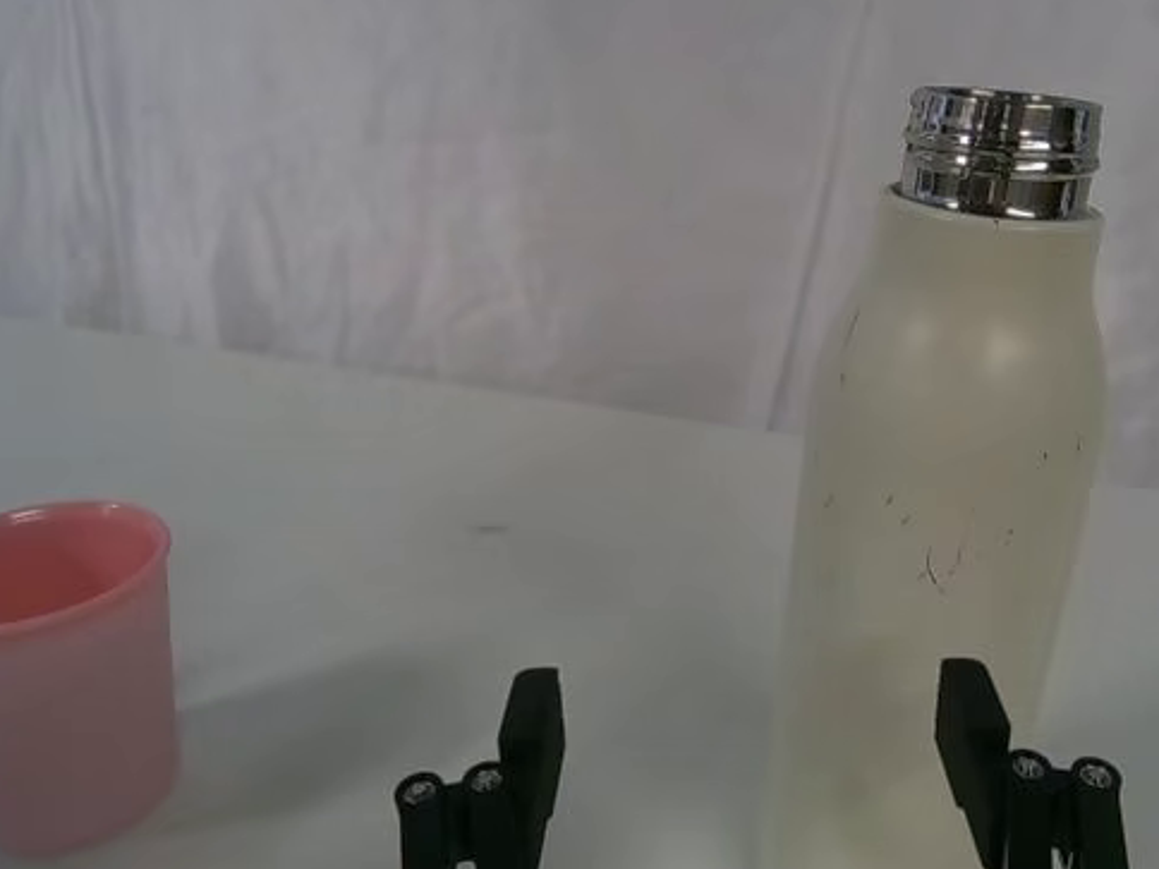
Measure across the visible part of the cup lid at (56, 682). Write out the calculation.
True span ≈ 10.0 cm
Edges: (49, 507), (64, 851)
Span in the image = sqrt((64 - 49)^2 + (851 - 507)^2) = 344 px
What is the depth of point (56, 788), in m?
0.26
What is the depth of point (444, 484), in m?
0.49
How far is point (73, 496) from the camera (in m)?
0.46
